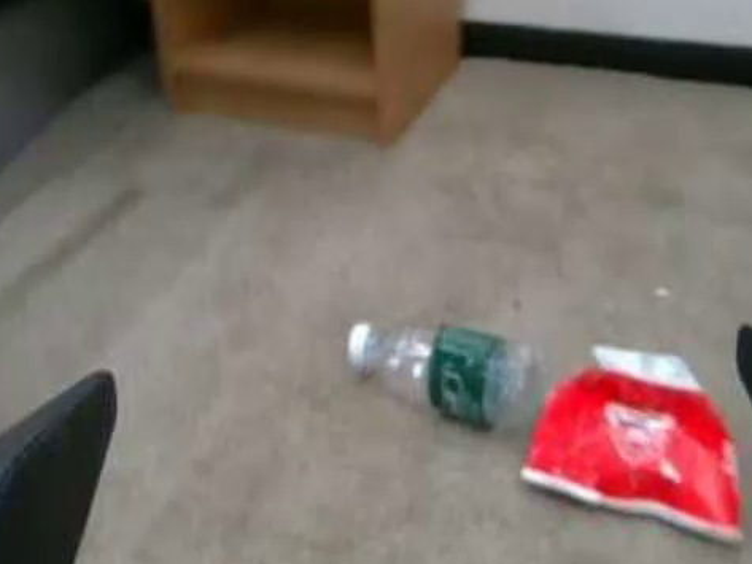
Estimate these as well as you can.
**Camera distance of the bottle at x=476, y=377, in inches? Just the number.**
26.4

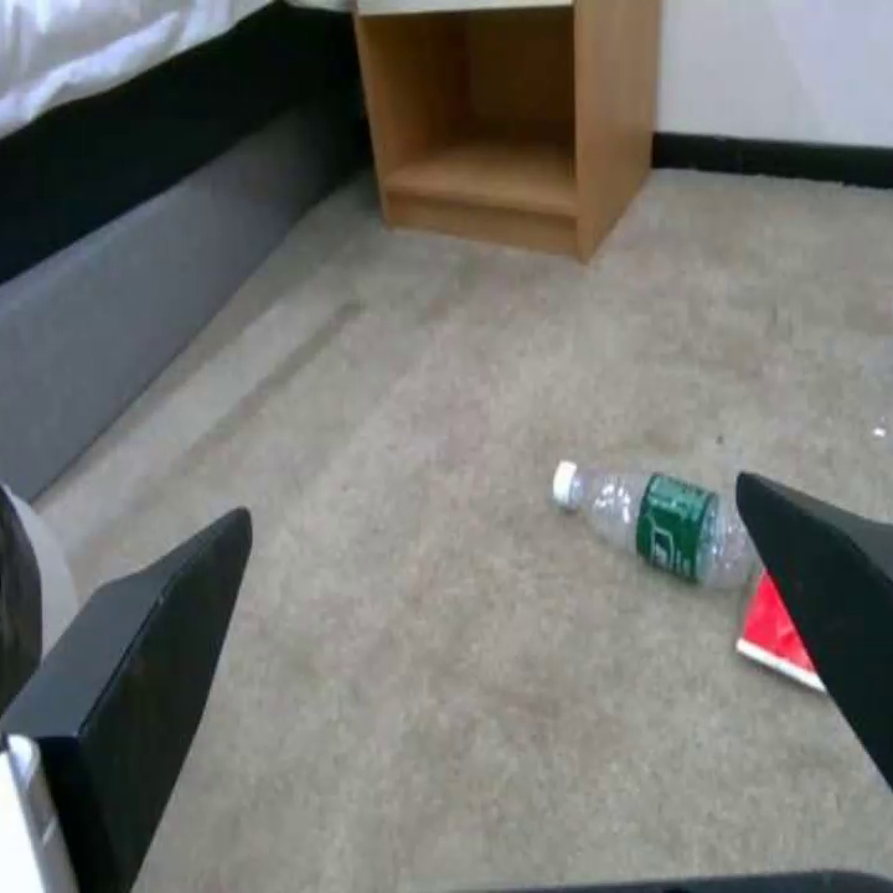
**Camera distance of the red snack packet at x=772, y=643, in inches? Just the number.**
18.3

